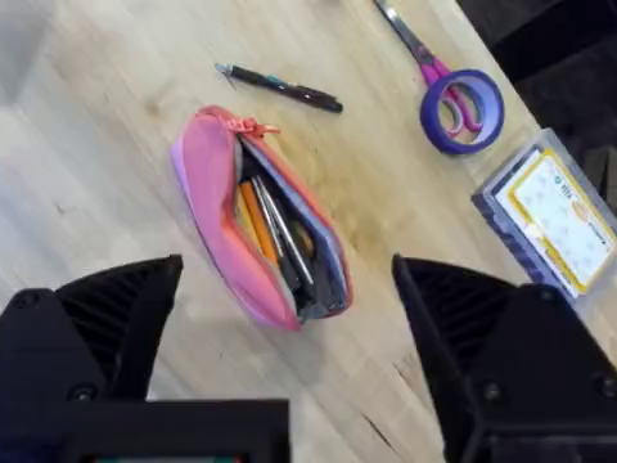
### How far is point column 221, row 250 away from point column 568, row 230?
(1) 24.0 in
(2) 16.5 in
(2) 16.5 in

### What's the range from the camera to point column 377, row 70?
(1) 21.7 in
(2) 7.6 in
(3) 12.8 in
(1) 21.7 in

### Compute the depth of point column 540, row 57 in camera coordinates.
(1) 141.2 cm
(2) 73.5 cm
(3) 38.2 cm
(1) 141.2 cm

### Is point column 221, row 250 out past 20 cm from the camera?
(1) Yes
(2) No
(1) Yes

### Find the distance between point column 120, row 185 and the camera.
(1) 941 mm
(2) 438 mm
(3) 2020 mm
(2) 438 mm

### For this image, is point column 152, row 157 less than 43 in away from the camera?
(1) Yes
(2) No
(1) Yes

